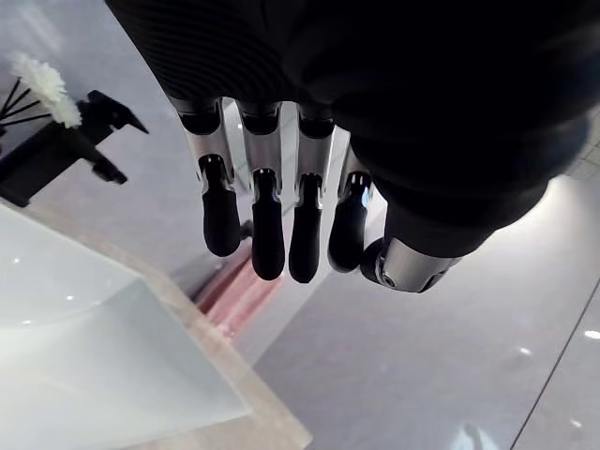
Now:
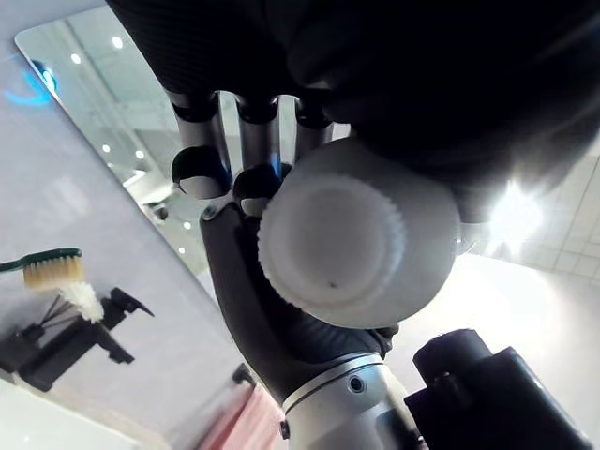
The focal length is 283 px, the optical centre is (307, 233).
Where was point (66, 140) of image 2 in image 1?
out of view
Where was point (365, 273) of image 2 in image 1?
moved
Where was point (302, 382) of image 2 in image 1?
hidden
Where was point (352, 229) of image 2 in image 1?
moved
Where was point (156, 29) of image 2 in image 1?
on the gripper
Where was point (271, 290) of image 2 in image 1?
out of view
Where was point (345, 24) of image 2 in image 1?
on the gripper
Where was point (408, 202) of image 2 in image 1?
moved
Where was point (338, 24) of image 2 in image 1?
on the gripper
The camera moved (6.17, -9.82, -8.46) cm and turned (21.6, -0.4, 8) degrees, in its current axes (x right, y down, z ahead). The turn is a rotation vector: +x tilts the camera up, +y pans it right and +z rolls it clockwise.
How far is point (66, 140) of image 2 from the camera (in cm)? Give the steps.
Match in image 1: out of view, so can't triangulate
Estimated depth ≈ 48.8 cm
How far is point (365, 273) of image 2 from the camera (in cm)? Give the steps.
Match in image 1: it moved, so can't triangulate
Estimated depth ≈ 7.2 cm
